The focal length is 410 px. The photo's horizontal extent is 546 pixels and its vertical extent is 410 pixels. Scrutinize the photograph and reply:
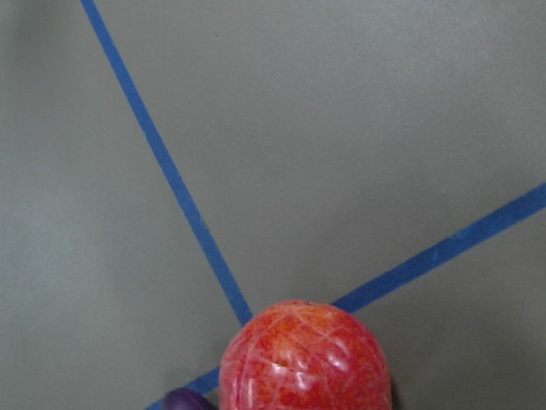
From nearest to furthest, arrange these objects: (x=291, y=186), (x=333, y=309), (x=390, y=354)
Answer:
(x=333, y=309) → (x=390, y=354) → (x=291, y=186)

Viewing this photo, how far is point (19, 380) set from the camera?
30.3 cm

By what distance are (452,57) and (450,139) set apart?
43 millimetres

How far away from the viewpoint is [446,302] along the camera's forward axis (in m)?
0.200

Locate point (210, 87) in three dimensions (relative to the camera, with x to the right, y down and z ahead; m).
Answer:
(-0.040, -0.076, 0.262)

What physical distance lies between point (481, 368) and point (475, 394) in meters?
0.013

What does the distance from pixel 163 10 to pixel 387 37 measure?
15.7 cm

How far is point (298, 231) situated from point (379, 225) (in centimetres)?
4.5

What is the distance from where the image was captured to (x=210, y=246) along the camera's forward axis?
25.1cm

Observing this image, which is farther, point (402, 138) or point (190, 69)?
point (190, 69)

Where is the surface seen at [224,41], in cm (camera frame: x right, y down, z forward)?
(-3.1, -10.5, 26.1)

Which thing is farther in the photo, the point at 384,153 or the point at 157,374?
the point at 157,374

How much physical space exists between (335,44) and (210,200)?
119 mm

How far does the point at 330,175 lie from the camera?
0.227m

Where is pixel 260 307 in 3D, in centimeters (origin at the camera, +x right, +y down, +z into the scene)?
(-0.7, 5.9, 23.6)

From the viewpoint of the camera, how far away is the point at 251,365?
0.537 feet

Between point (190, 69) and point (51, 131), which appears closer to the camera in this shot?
point (190, 69)

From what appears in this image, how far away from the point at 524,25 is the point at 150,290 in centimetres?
25.8

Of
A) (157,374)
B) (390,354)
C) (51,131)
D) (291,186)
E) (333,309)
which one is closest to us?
(333,309)

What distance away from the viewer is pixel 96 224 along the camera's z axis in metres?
0.288

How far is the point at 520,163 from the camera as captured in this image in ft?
0.634

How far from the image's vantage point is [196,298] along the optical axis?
0.252 meters

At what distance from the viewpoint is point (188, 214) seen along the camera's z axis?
0.852 ft
